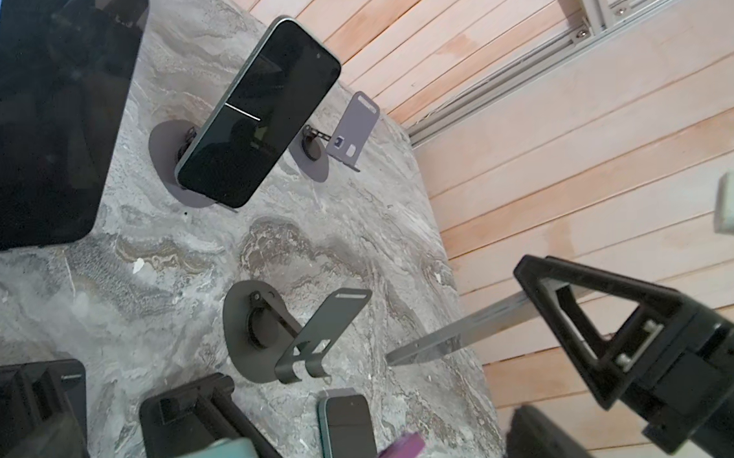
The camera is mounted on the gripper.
Checking the grey stand at (352, 123) against the blue phone at (54, 94), the farther from the camera turns out to be the grey stand.
The camera is separated from point (136, 283) by eleven inches.
Between point (103, 213) and point (472, 427), the lens is nearest to point (103, 213).
Point (35, 210) appears at a camera distance of eight inches.
